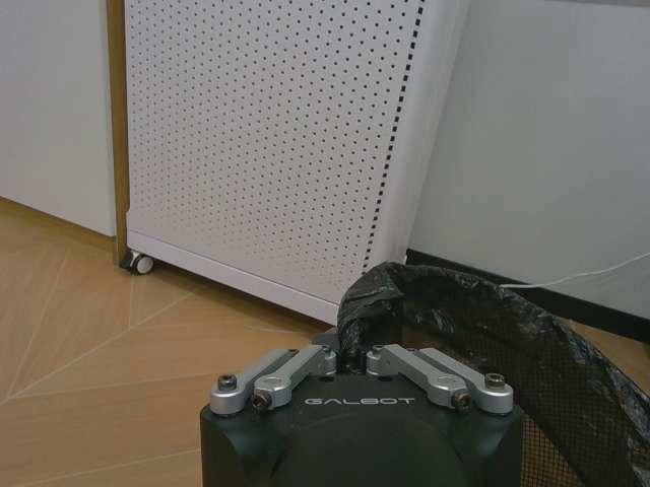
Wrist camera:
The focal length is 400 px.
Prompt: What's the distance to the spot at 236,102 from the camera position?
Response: 65.8 cm

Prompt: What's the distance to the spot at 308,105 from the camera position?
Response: 61.2 cm

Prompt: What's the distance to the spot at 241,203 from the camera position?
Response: 71.4 cm

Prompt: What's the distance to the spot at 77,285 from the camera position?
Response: 79.8 cm

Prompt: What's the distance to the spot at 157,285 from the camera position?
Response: 84.8 cm

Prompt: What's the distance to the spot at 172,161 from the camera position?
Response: 74.9 cm

